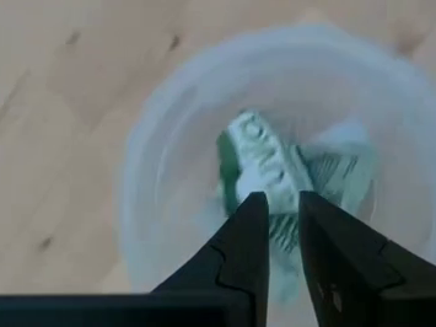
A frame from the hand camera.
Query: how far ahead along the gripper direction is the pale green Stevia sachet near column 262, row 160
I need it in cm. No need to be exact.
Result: 4 cm
